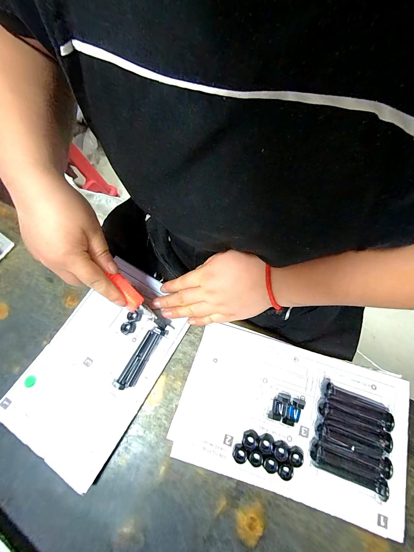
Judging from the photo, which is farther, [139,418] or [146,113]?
[139,418]

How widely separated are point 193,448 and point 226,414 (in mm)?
52

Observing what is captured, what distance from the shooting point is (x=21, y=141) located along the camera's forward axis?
0.212m

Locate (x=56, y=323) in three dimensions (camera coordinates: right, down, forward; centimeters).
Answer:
(-20.9, 6.6, 31.7)

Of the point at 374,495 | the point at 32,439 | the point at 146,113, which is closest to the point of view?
the point at 146,113

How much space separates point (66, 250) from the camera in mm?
221

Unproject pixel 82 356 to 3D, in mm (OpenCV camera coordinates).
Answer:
(-161, 105, 296)

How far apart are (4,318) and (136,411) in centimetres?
23.3

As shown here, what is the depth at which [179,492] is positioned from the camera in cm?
25.4

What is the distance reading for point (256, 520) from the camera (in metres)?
0.241

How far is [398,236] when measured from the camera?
164mm

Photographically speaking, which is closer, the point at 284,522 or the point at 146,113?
the point at 146,113

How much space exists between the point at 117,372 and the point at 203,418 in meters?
0.121

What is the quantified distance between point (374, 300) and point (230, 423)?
0.202 m

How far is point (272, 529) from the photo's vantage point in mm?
239

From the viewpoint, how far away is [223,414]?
26.5cm

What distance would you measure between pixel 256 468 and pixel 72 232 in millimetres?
307

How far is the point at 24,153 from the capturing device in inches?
8.38

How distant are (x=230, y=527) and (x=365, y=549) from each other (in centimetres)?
13.5

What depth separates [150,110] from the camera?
0.211 m

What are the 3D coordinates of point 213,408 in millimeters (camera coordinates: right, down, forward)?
(8, 156, 268)

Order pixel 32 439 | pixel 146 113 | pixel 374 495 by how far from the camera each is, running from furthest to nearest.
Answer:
1. pixel 32 439
2. pixel 374 495
3. pixel 146 113
